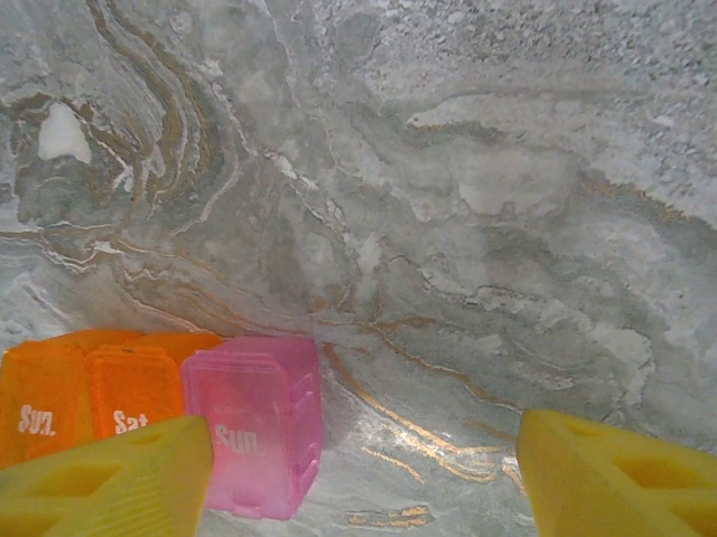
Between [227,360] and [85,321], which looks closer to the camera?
[227,360]

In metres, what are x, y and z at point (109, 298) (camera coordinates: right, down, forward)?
(-0.079, 0.009, 0.137)

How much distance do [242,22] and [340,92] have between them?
0.033m

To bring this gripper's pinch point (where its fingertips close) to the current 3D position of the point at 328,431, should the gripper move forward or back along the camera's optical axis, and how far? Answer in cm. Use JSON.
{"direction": "forward", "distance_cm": 2.6}

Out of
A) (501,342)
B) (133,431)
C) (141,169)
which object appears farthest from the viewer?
(141,169)

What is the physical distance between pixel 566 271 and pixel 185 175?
0.335 feet

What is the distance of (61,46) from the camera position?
13.1 cm

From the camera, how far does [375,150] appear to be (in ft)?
0.347

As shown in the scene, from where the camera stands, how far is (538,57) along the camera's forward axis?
93mm

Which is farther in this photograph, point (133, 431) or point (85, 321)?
point (85, 321)

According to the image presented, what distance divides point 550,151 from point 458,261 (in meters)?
0.031

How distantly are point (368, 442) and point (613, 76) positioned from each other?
0.103 meters

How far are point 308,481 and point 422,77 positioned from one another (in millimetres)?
102

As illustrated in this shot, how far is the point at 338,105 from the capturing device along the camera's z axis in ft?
0.351

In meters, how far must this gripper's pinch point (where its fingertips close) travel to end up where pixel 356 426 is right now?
0.024

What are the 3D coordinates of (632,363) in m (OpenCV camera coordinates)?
(0.059, 0.021, 0.094)

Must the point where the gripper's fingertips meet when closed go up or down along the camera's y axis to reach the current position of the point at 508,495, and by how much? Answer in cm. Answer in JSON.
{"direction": "down", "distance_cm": 2.0}

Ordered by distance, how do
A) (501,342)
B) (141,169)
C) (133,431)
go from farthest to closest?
(141,169)
(501,342)
(133,431)

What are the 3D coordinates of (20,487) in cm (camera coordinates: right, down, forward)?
(-5.0, 3.2, 6.4)

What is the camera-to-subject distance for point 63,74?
132mm

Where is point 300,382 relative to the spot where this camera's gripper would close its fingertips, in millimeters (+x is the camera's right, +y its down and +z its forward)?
(-15, -8, 11)

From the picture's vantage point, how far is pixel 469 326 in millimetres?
104

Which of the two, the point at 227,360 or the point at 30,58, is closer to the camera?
the point at 227,360

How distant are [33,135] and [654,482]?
0.184 meters

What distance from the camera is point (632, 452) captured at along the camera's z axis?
0.071 meters

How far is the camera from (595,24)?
0.089 metres

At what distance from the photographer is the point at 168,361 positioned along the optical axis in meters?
0.105
